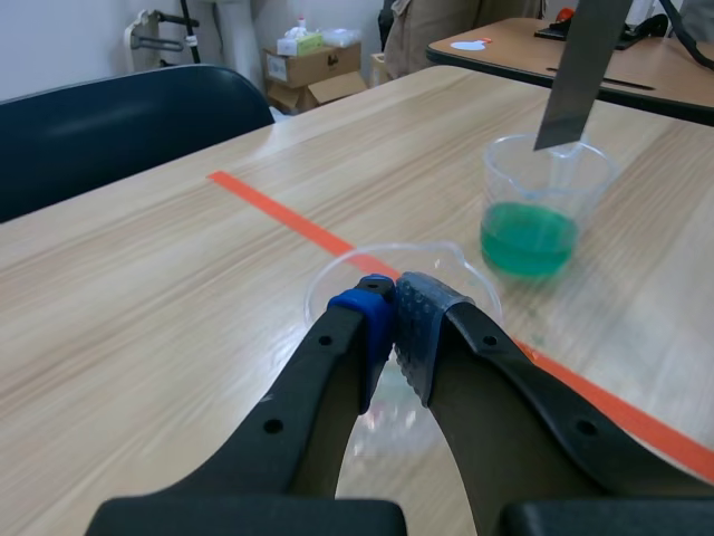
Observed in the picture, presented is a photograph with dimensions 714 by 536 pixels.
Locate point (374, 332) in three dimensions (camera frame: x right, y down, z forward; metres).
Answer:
(0.003, 0.013, 0.101)

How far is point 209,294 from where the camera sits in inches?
13.42

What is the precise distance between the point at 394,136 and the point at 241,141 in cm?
19.5

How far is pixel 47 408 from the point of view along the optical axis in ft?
0.868

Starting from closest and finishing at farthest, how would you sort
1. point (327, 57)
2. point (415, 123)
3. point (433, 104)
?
1. point (415, 123)
2. point (433, 104)
3. point (327, 57)

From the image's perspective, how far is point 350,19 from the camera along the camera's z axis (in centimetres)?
227.5

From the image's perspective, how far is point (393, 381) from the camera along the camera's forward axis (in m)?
0.278

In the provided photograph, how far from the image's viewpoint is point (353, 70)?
2.282 meters

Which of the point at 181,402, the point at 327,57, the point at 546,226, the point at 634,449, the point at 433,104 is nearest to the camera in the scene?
the point at 634,449

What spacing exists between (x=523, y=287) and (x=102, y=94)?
1.650 ft

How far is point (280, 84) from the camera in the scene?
2110 millimetres

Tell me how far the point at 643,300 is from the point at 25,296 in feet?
1.570

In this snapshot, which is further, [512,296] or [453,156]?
[453,156]

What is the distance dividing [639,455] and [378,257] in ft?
1.043

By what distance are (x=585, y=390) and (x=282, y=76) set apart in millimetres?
2102

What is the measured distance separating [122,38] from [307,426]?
2010mm

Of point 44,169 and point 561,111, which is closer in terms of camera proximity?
point 561,111

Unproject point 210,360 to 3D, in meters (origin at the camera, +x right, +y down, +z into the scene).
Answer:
(-0.100, 0.056, 0.293)

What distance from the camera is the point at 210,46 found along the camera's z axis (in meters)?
1.968

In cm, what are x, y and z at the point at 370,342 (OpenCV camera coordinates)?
(0.2, 1.5, 10.1)

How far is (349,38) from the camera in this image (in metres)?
2.175

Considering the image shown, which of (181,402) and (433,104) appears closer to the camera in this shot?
(181,402)

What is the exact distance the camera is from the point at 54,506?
22.2 cm
